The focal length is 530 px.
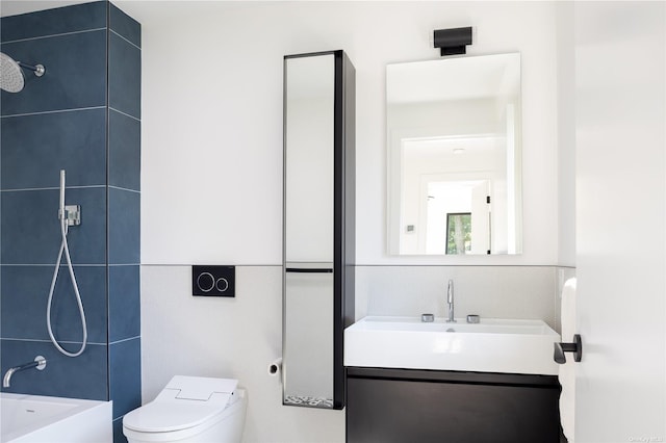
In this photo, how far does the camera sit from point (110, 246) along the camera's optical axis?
2549mm

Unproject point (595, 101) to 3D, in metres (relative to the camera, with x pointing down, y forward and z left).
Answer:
(-0.25, 1.11, -0.55)

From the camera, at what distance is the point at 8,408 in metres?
2.56

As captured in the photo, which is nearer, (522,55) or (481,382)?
(481,382)

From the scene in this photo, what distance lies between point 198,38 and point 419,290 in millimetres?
1712

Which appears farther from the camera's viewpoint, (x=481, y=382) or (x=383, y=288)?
(x=383, y=288)

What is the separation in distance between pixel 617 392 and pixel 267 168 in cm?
196

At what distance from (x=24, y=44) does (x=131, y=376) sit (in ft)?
5.86

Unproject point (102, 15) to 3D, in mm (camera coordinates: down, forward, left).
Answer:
(-1001, 2584, 1117)

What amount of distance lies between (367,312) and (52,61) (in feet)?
6.56

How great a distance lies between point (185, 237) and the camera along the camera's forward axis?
273cm

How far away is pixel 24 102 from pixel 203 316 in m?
1.42

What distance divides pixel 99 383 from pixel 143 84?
1.53 metres

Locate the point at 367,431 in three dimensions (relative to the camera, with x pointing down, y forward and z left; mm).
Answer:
(827, 2102, -137)

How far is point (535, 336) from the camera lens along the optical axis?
196 centimetres

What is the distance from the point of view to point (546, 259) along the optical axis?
2.33 m

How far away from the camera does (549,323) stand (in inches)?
90.9

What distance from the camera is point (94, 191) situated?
2.56 m

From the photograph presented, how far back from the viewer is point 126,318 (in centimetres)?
266

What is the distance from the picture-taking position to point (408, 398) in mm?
2068
